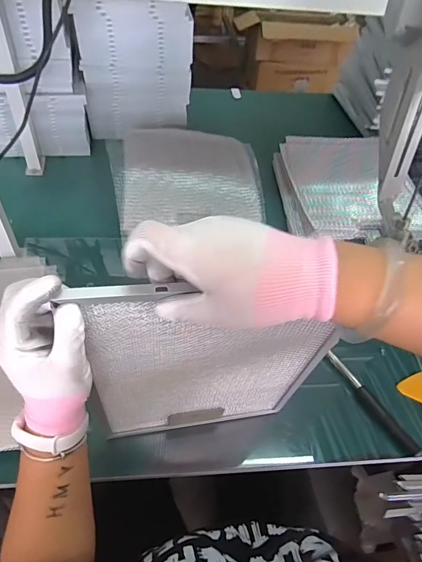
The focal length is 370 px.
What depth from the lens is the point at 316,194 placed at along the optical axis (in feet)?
2.988

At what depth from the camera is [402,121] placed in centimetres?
39.2

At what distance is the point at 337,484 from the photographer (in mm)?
1128

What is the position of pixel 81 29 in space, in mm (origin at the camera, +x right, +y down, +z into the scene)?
(-281, -515, 880)

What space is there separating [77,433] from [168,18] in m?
0.898

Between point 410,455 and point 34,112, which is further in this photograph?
point 34,112

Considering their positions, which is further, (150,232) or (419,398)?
(419,398)

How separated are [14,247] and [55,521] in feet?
1.735

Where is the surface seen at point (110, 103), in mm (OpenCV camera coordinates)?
(-254, -422, 1000)

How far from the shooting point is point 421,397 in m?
0.632

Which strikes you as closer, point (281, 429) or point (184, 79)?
point (184, 79)

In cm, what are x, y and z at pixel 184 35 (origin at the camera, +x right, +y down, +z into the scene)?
(-6.5, -52.3, 93.0)

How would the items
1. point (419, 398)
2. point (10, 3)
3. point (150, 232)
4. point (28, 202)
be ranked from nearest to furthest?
1. point (150, 232)
2. point (419, 398)
3. point (10, 3)
4. point (28, 202)

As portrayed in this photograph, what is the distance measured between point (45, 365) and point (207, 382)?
0.248m

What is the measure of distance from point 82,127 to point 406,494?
106.4 centimetres

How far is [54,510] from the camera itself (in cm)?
31.5

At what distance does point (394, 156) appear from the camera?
40.5 centimetres

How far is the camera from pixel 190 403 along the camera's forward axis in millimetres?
513

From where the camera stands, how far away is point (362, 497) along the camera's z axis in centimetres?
108.5

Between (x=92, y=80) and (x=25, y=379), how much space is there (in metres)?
0.869

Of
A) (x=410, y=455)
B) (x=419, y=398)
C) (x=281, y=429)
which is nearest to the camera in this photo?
(x=410, y=455)

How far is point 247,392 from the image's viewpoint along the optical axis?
1.697ft

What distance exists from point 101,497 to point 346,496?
0.855 metres
